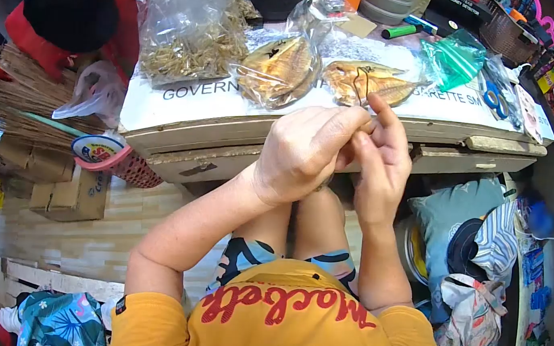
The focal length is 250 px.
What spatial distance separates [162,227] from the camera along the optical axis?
28.6cm

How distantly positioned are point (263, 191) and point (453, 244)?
0.577 m

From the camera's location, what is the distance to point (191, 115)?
1.054 feet

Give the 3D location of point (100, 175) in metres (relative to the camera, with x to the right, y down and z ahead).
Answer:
(-0.862, -0.011, 0.987)

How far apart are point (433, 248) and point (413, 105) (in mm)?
426

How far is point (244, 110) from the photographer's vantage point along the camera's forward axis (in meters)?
0.318

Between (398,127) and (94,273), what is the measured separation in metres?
1.380

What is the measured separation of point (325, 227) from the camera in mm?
544

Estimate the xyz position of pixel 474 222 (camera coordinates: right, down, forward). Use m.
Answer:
(0.551, 0.122, 0.517)

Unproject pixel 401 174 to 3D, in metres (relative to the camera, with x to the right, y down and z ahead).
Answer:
(0.115, -0.001, 0.208)

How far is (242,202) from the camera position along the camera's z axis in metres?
0.247

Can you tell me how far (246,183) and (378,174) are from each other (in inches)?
5.12

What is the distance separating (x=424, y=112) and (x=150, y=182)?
3.409ft

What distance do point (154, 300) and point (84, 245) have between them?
3.680 feet

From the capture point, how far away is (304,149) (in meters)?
0.187

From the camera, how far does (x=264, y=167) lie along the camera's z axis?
230 millimetres

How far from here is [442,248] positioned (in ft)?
1.725

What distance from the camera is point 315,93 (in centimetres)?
33.4
